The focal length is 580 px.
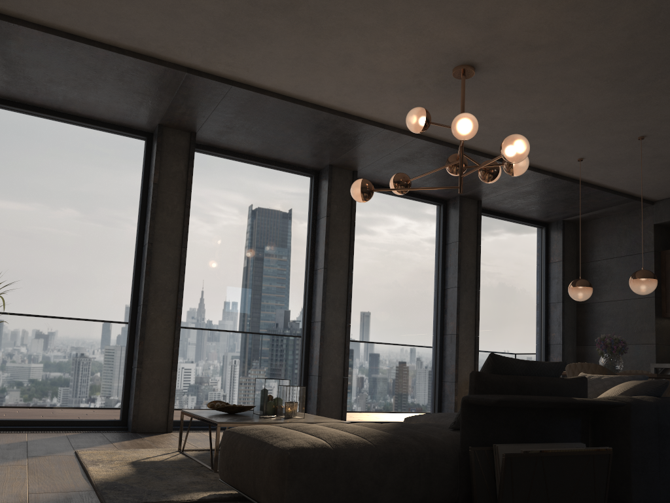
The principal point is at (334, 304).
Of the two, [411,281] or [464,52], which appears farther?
[411,281]

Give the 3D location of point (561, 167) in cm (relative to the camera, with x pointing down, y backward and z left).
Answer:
(-154, -651, -255)

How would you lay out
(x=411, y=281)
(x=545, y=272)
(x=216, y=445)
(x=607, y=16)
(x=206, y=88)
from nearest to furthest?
(x=216, y=445) → (x=607, y=16) → (x=206, y=88) → (x=411, y=281) → (x=545, y=272)

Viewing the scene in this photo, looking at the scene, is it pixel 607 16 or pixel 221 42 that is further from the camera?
pixel 221 42

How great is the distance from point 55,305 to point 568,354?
6645mm

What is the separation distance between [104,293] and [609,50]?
4808mm

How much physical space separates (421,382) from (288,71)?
418 cm

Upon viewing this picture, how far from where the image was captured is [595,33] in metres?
3.99

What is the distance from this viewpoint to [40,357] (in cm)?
534

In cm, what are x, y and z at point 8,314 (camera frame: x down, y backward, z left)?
(9, -524, 296)

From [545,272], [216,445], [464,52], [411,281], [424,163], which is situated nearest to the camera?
[216,445]

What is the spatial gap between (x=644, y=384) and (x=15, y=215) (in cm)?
529

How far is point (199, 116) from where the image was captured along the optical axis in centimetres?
551

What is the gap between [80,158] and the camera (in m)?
5.64

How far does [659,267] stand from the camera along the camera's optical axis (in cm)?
746

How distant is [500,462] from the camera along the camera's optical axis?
254 centimetres

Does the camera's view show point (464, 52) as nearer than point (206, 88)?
Yes

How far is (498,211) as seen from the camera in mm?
8143

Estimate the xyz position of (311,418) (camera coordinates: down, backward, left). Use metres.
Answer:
(0.80, -4.09, 0.16)

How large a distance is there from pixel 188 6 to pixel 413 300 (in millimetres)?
4457

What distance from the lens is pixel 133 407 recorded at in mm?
5405

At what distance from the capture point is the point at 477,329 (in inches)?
293

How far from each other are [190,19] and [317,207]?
2956mm
